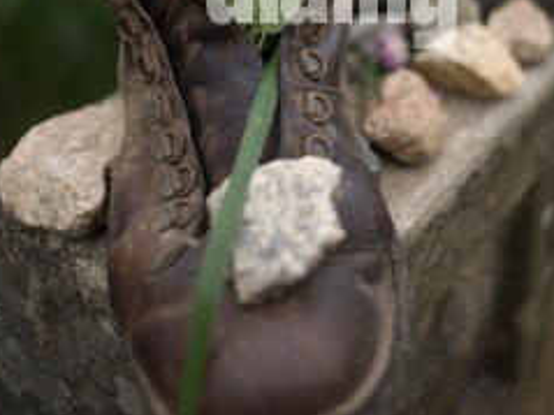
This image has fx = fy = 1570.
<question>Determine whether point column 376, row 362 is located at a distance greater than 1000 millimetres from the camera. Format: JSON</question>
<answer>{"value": false}</answer>
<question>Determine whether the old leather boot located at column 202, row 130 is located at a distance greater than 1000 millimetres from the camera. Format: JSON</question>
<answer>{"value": false}</answer>
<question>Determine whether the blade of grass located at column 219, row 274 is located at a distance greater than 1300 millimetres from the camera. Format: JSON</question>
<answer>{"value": false}</answer>
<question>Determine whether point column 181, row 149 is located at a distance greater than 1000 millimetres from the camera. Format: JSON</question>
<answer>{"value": false}</answer>
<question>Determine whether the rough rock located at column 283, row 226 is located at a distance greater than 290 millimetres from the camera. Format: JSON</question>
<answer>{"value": true}</answer>
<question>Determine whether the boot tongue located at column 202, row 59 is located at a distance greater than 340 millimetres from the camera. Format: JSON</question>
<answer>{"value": true}</answer>
